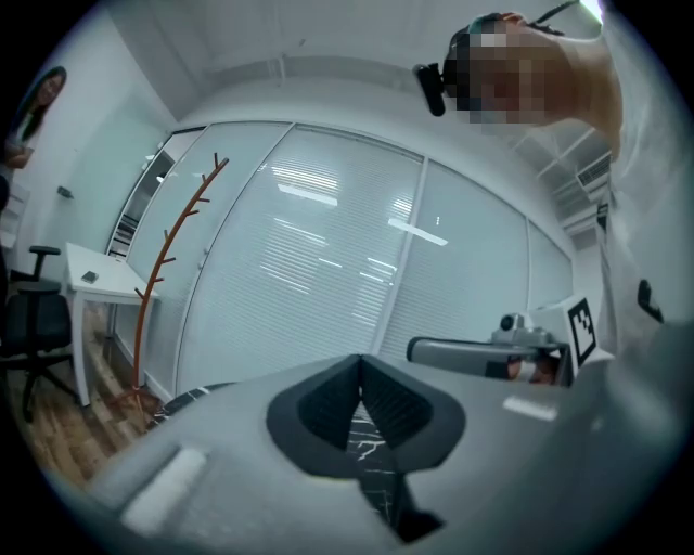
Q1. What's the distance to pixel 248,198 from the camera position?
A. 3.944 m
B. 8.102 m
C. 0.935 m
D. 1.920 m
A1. C.

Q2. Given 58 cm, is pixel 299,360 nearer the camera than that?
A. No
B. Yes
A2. A.

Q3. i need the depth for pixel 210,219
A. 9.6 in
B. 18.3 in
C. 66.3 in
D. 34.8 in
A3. D.

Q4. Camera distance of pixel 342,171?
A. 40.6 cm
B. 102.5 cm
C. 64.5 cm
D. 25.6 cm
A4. B.

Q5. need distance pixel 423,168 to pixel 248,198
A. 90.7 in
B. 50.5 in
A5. B.

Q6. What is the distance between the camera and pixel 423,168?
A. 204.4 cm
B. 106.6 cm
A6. B.

